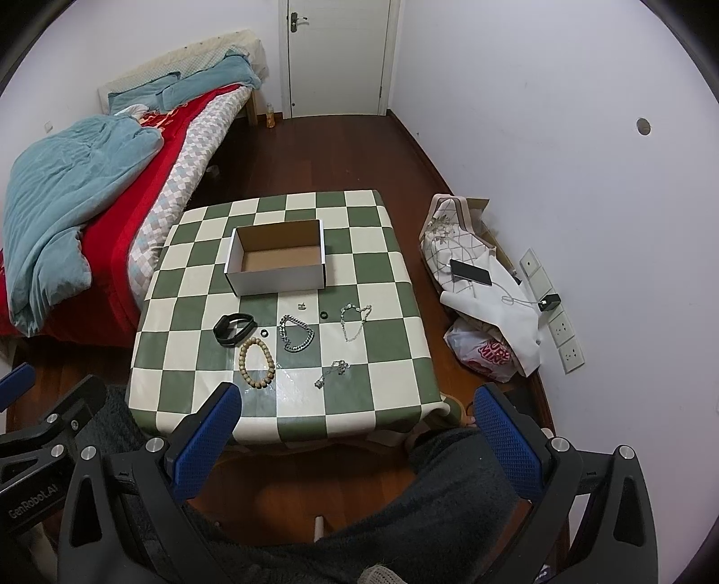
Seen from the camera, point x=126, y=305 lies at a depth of 21 in.
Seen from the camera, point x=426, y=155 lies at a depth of 62 in.
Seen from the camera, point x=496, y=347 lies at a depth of 30 in.
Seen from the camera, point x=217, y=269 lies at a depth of 21 in.
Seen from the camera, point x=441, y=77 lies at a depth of 44 in.
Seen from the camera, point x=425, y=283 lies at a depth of 43 in.
